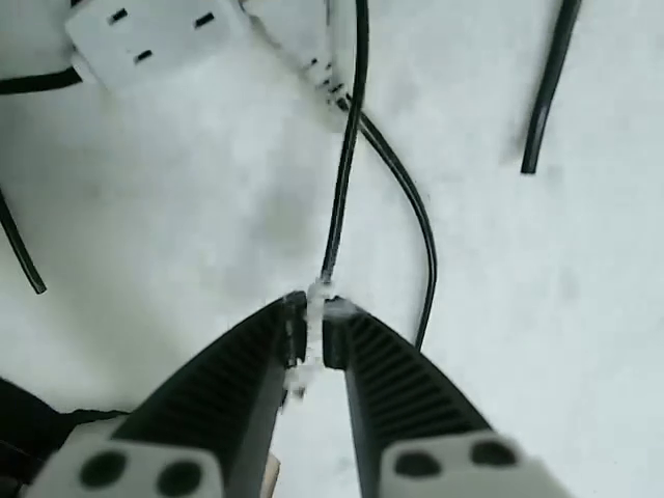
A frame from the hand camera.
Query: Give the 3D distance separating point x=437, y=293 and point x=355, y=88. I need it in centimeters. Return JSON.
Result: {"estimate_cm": 9.4}
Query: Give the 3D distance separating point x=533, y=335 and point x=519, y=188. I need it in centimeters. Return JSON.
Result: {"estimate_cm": 7.3}
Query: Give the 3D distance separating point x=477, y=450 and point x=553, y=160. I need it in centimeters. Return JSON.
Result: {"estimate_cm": 12.2}
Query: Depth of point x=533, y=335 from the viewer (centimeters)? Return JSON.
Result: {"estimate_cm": 20.8}
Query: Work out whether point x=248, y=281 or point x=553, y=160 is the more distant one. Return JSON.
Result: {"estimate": "point x=248, y=281"}
